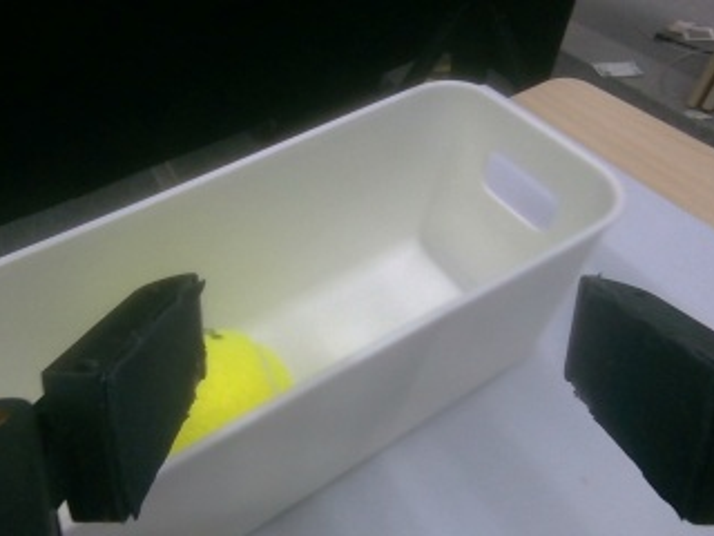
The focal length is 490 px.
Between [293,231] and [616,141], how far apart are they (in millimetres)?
282

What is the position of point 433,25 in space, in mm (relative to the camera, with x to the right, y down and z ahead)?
(203, -641, 1285)

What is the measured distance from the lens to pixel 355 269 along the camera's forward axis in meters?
0.257

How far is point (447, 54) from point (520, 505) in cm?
139.0

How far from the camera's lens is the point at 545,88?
41.5 centimetres

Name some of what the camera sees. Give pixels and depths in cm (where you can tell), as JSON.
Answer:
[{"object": "white bin", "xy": [494, 286], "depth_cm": 14.2}, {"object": "yellow ball", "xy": [235, 378]}]

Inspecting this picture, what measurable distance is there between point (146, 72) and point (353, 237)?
0.911 meters

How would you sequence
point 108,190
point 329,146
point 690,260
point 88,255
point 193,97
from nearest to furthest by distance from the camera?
point 88,255 → point 329,146 → point 690,260 → point 193,97 → point 108,190

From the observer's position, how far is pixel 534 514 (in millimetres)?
189

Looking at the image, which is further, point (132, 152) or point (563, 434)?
point (132, 152)

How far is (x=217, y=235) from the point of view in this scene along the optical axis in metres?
0.193

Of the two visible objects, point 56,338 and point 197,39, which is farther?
point 197,39

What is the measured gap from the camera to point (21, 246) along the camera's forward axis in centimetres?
115.4

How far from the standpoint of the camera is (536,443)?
20.6 cm

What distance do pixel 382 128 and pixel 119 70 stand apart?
0.917m

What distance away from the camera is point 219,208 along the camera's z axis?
0.186 meters

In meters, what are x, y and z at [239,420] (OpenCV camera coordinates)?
(-0.029, 0.038, 0.118)

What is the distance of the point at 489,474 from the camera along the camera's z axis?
0.652 ft
